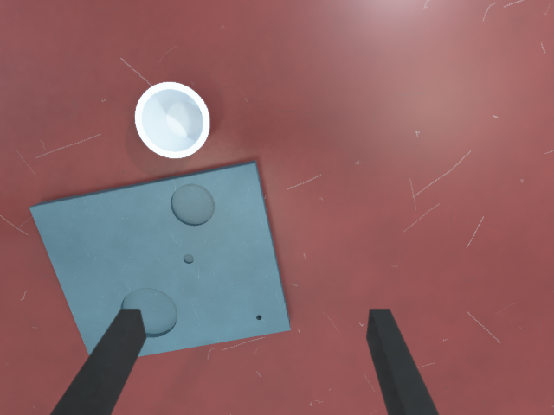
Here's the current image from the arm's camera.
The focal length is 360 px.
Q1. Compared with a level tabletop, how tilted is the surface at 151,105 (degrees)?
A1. 79 degrees.

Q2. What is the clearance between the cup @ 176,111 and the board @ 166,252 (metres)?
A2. 0.020 m.

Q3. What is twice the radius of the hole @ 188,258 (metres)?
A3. 0.008 m.

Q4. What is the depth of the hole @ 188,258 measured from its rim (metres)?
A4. 0.003 m.

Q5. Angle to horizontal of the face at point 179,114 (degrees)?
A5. 0 degrees.

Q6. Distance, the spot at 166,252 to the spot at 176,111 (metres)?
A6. 0.109 m.

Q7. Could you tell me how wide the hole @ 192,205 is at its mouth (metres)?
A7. 0.034 m.

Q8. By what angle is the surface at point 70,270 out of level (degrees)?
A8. 0 degrees.

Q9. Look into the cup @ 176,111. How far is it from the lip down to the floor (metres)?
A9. 0.032 m.

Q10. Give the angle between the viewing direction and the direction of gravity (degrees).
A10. 16 degrees.

